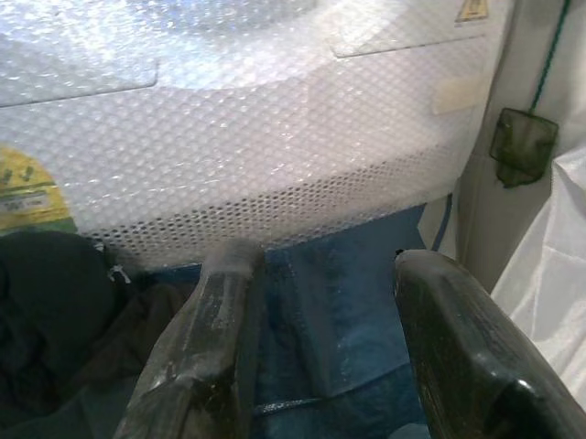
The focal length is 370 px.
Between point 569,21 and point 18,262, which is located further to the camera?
point 569,21

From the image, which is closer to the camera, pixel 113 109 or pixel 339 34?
pixel 113 109

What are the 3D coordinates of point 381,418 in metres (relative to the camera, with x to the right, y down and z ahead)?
(0.116, 0.268, 0.495)

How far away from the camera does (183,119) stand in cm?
29.0

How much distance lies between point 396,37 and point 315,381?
0.38 m

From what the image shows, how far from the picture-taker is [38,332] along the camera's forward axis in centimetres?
25.9

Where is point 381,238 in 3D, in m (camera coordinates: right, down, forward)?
(0.106, 0.024, 0.459)

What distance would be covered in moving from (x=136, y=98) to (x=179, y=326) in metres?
0.25

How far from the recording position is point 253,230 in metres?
0.37

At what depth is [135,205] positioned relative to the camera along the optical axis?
0.31 metres

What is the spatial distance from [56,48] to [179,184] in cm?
12.5

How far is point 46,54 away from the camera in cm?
24.4

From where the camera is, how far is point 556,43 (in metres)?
0.47

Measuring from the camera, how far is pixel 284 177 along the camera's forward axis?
0.35m

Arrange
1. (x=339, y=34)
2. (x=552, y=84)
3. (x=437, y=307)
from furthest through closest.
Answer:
(x=552, y=84)
(x=339, y=34)
(x=437, y=307)

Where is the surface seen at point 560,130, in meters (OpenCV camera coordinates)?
(0.356, -0.119, 0.493)

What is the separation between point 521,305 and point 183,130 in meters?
0.45

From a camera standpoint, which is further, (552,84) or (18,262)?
(552,84)

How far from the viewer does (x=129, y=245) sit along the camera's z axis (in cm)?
33.7

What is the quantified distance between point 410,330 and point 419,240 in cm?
43.1

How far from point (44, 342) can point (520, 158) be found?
621 millimetres

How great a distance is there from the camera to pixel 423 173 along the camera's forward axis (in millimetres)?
444

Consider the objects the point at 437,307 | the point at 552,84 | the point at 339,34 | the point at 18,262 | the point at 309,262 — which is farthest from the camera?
the point at 552,84
